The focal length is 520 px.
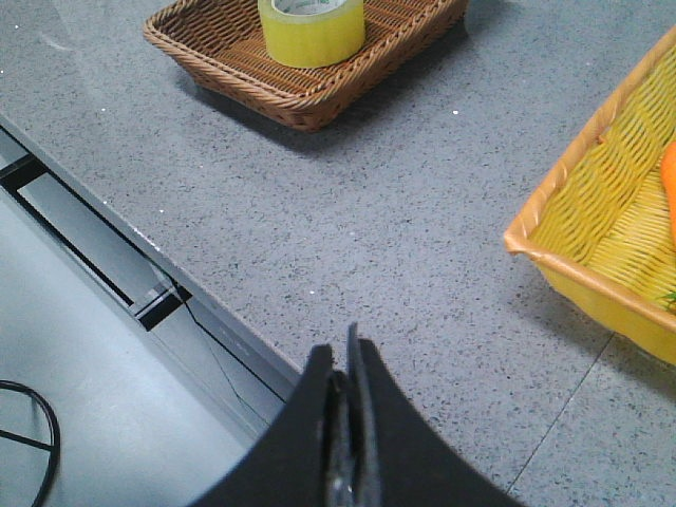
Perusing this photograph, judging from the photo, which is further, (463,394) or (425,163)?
(425,163)

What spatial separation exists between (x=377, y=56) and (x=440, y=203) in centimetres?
14.4

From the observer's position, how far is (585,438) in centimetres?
30.1

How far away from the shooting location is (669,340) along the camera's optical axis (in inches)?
10.57

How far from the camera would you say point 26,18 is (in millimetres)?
715

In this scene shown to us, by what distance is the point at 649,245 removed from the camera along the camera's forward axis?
36.5cm

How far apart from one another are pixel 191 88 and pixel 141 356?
100.9 cm

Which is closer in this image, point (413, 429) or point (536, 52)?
point (413, 429)

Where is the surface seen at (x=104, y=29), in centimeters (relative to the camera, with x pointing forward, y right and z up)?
(67.5, -29.7, 27.3)

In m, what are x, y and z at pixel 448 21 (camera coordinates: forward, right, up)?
(0.556, 0.121, 0.233)

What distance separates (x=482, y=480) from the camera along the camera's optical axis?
6.5cm

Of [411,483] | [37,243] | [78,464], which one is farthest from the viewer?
[37,243]

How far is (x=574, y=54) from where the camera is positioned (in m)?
0.549

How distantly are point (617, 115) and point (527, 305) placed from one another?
0.535 ft

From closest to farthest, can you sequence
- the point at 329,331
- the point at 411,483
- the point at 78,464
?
1. the point at 411,483
2. the point at 329,331
3. the point at 78,464

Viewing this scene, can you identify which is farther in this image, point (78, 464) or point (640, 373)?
point (78, 464)

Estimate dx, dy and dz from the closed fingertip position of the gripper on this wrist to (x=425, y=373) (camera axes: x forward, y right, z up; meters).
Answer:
(0.219, 0.055, -0.053)

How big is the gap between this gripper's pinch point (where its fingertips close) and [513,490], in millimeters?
222

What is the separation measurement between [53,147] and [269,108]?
0.766 ft

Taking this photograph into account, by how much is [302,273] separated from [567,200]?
0.191 meters

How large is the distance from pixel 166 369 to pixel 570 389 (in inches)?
47.68

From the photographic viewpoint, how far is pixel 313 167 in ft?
1.546

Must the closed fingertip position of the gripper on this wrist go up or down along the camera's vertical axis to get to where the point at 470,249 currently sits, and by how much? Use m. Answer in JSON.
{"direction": "up", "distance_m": 0.025}

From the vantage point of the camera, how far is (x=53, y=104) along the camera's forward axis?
57.3 centimetres

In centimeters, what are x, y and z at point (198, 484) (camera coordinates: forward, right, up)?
(116.5, -30.4, -54.0)

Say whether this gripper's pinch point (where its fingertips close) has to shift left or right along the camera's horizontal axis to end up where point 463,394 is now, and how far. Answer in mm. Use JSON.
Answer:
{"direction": "right", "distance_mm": 77}

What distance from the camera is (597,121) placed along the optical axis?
37.6cm
